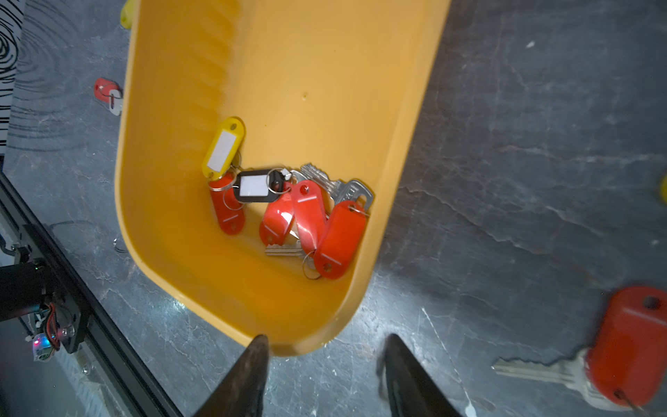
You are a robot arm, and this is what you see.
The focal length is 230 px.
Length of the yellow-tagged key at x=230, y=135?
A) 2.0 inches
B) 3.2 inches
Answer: A) 2.0 inches
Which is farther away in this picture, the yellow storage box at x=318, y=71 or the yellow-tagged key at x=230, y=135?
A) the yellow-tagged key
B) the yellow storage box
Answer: A) the yellow-tagged key
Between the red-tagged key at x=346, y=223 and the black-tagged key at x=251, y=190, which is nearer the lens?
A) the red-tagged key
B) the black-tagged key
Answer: A) the red-tagged key
